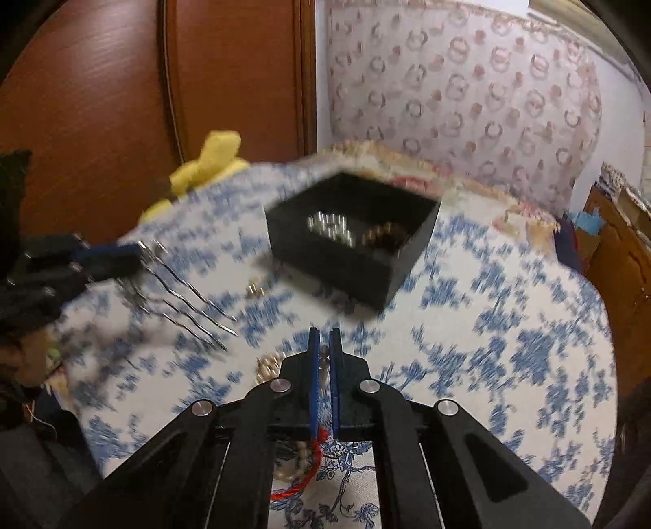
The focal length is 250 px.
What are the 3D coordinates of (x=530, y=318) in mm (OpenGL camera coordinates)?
(211, -44, -189)

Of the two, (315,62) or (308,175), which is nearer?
(308,175)

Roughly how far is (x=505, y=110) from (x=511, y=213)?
1055mm

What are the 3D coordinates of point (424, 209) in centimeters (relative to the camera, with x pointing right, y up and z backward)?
(10.8, 6.9, -24.7)

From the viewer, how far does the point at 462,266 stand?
24.5 cm

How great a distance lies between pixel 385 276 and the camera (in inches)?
6.84

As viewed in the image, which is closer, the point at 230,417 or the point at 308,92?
the point at 230,417

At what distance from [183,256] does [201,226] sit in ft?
0.210

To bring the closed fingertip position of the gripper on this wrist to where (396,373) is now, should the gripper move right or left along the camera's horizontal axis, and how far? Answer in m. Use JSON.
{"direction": "right", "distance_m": 0.051}

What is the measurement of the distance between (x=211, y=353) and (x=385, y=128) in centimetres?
216.1

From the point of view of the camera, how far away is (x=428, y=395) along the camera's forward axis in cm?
15.1

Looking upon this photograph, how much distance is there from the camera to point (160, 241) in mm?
288

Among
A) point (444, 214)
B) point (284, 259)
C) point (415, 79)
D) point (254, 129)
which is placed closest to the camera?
point (284, 259)

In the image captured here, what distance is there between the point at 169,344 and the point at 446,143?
2.100m

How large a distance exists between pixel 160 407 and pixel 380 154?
55.80 inches

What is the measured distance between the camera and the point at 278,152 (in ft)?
3.772

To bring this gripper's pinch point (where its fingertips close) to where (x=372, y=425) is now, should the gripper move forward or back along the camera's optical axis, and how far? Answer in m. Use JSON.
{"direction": "back", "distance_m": 0.064}

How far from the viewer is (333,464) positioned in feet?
0.396

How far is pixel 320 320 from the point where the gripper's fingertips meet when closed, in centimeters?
7.2

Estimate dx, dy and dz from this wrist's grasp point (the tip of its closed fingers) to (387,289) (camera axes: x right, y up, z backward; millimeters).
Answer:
(46, 26, -51)

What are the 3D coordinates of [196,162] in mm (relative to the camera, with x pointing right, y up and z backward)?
(-336, 295, -551)

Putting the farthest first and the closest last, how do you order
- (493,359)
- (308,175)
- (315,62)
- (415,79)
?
(315,62)
(415,79)
(308,175)
(493,359)

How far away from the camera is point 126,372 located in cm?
15.5

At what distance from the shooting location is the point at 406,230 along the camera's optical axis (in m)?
0.272

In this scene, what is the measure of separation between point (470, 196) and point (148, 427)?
128.4 centimetres

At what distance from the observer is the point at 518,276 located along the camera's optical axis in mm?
231

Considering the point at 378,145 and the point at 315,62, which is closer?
the point at 378,145
